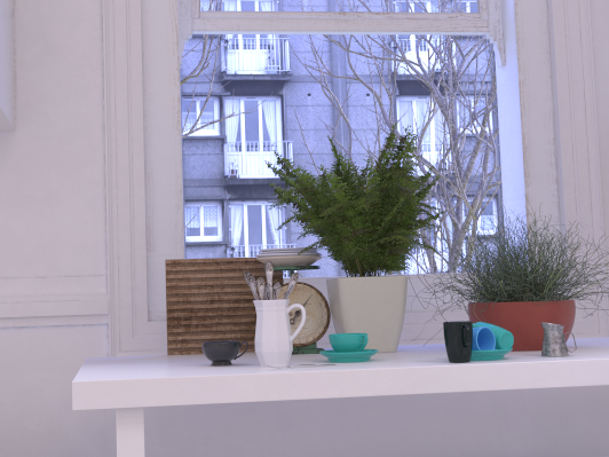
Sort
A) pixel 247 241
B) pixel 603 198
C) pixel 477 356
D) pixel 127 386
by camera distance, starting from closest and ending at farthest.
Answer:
pixel 127 386, pixel 477 356, pixel 603 198, pixel 247 241

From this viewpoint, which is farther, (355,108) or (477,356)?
(355,108)

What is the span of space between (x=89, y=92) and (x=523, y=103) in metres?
1.29

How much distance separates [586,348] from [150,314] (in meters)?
1.20

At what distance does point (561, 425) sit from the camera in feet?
9.82

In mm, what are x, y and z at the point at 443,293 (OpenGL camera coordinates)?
(405, -190, -2994)

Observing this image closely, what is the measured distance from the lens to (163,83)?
289cm

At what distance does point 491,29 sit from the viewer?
10.4 ft

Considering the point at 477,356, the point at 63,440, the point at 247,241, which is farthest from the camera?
the point at 247,241

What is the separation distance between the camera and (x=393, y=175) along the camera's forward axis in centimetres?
226

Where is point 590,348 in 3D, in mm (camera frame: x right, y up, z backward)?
(625, -263, -2262)

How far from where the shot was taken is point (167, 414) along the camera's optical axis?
9.17ft

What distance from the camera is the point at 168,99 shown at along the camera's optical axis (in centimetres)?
289

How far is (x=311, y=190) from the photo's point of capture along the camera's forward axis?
2273 mm

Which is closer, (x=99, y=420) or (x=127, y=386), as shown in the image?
(x=127, y=386)

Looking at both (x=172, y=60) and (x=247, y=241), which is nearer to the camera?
(x=172, y=60)

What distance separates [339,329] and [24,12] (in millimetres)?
1278

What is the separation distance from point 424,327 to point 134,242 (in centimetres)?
86

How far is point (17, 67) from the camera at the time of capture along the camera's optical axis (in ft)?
9.14

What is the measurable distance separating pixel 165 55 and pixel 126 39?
0.12 m

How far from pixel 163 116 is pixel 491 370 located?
4.47 ft

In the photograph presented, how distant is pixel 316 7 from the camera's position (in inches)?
122

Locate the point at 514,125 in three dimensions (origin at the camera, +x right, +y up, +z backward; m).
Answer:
(0.64, 0.32, -3.12)
